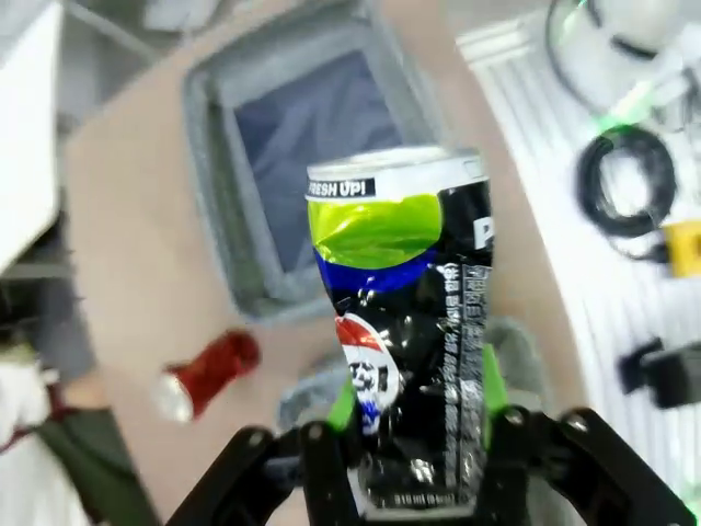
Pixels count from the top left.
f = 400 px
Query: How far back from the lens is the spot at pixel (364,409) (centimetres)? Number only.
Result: 11.4
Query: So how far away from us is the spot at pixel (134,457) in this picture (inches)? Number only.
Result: 18.8
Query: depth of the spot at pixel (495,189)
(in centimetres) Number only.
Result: 36.4
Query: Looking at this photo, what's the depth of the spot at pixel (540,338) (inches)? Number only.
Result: 13.9
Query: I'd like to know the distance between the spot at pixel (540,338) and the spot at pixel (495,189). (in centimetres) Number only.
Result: 15.2
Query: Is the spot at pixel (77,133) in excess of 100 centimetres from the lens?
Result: No
